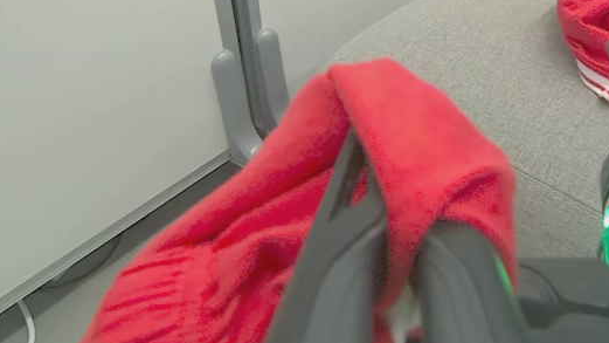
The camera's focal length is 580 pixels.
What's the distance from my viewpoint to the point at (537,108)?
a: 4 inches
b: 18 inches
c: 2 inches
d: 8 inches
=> b
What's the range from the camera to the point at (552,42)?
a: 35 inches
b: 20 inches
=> b
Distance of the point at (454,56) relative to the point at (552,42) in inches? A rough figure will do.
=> 4 inches
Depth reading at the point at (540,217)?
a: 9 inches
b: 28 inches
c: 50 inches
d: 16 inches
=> d
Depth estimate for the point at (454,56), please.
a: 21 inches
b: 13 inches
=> a
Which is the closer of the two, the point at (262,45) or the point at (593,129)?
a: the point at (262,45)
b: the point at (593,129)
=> b
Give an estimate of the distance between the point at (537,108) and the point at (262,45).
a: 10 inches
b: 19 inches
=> b
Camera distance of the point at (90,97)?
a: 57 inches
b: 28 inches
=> b
